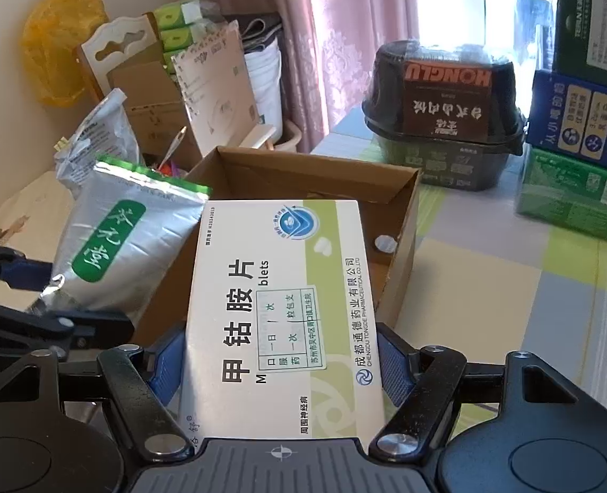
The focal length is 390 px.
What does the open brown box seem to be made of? It seems to be made of cardboard.
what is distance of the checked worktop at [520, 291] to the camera 36.2 cm
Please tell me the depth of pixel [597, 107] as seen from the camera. 29.9 cm
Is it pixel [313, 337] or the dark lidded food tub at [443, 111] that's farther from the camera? The dark lidded food tub at [443, 111]
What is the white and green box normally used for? Holding medicine tablets
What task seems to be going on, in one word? Grasping
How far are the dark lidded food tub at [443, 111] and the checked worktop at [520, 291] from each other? 20.9 cm
